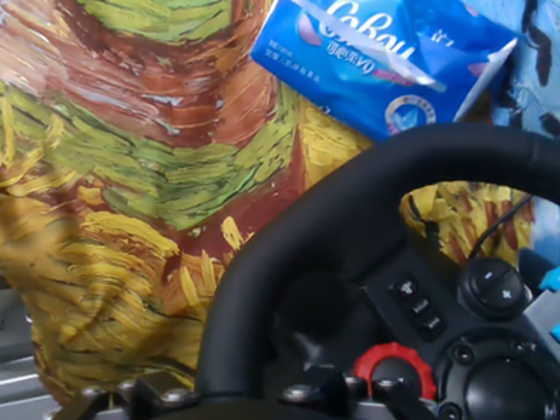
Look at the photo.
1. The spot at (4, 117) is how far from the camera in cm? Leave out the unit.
55.4
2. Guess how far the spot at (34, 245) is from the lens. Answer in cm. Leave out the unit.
54.9
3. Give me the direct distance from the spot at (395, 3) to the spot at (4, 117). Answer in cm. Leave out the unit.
35.3
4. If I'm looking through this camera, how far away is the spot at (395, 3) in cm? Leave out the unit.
39.0
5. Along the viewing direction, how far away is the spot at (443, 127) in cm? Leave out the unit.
33.5
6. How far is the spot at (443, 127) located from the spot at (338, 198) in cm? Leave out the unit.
7.3
